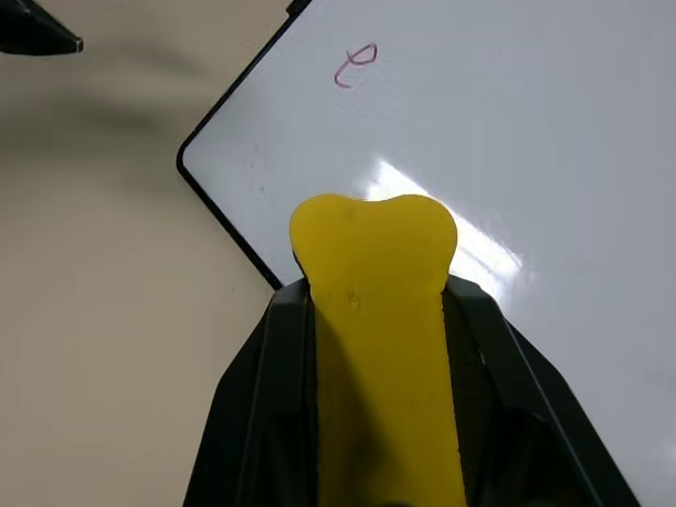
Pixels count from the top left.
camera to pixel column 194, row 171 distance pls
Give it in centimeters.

Around 23.3 cm.

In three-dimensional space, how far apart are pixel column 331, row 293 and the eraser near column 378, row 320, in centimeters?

Roughly 1.1 cm in a straight line.

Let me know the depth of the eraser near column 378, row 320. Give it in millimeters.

86 mm.

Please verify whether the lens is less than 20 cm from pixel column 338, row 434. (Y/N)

Y

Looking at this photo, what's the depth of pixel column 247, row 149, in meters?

It's 0.221 m away.

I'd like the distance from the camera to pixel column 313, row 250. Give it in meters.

It's about 0.092 m away.

